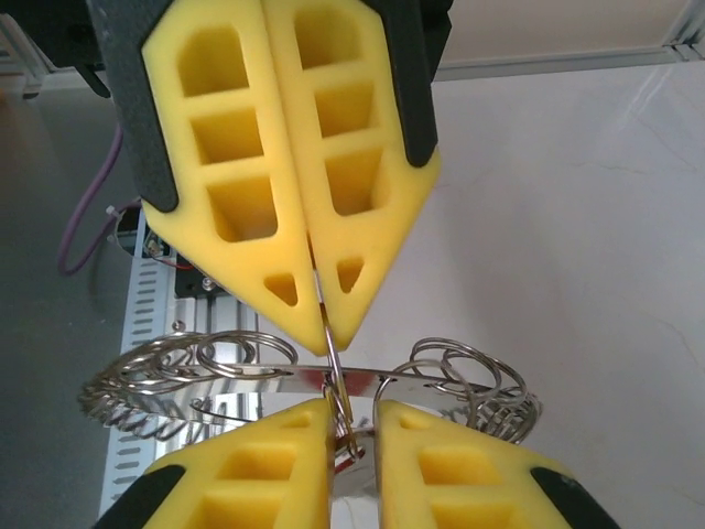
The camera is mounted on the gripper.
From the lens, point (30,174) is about 514 millimetres away.
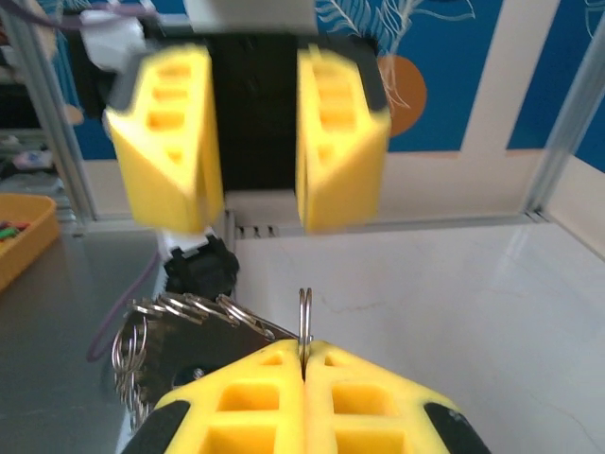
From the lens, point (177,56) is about 117 millimetres away.
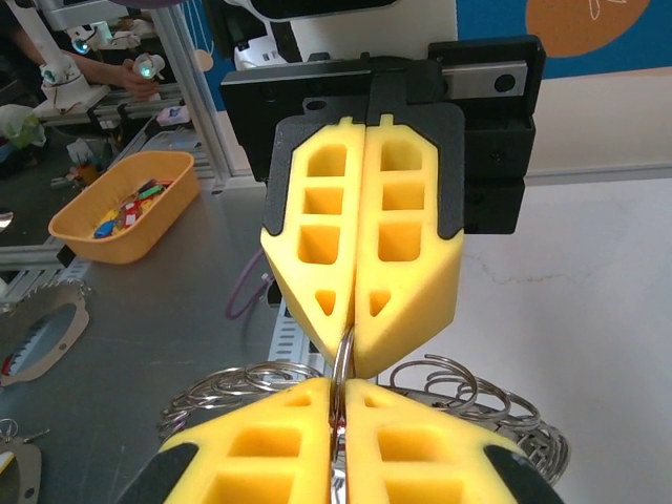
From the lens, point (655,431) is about 376 millimetres away.
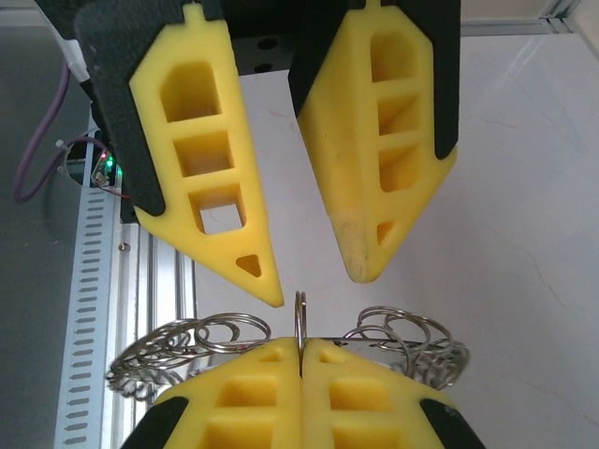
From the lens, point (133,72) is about 67 millimetres away.
